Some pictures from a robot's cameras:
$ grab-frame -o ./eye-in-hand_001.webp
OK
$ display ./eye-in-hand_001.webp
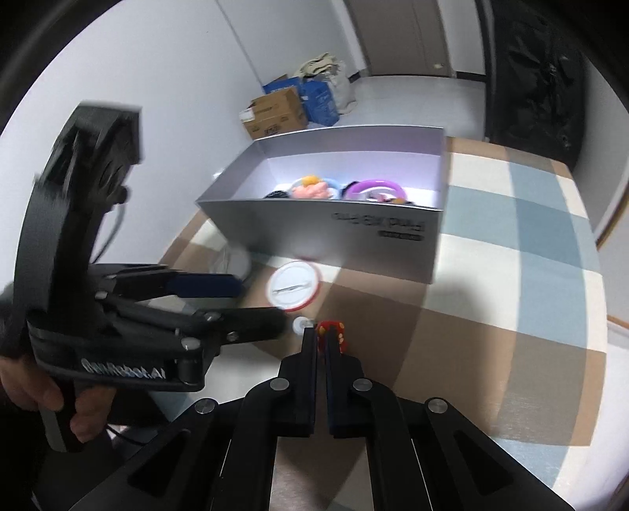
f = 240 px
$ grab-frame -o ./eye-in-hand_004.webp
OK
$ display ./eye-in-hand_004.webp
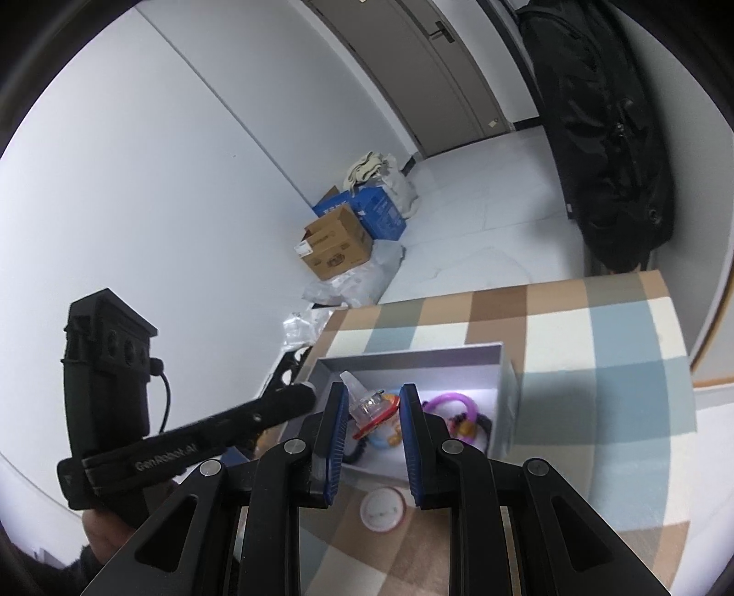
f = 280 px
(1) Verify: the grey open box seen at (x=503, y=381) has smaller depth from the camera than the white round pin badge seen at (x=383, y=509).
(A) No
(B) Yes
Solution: (B) Yes
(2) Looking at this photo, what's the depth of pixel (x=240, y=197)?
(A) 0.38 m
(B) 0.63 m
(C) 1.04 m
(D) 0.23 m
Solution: (C) 1.04 m
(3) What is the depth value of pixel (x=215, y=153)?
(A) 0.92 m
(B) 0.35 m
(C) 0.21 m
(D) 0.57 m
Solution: (A) 0.92 m
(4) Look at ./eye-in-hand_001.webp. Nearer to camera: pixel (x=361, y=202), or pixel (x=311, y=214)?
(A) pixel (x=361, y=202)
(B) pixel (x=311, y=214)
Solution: (A) pixel (x=361, y=202)
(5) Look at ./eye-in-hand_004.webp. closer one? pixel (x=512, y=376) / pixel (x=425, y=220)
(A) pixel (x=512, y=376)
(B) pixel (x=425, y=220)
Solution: (A) pixel (x=512, y=376)
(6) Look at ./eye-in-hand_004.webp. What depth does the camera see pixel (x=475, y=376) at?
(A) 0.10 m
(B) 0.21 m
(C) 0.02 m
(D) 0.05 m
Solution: (B) 0.21 m
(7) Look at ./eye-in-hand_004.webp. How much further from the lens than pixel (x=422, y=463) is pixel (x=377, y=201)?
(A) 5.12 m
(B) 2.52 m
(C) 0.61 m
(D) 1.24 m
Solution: (D) 1.24 m
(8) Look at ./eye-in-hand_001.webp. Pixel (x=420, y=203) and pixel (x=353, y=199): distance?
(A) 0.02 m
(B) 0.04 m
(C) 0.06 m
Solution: (C) 0.06 m
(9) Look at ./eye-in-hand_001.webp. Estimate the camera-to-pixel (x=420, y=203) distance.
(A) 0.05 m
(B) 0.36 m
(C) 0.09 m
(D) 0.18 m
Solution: (D) 0.18 m
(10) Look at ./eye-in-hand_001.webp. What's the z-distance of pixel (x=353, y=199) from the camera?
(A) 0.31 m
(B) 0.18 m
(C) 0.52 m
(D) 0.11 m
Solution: (B) 0.18 m
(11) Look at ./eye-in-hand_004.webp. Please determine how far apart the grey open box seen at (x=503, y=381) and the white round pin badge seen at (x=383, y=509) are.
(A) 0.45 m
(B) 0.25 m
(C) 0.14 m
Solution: (C) 0.14 m
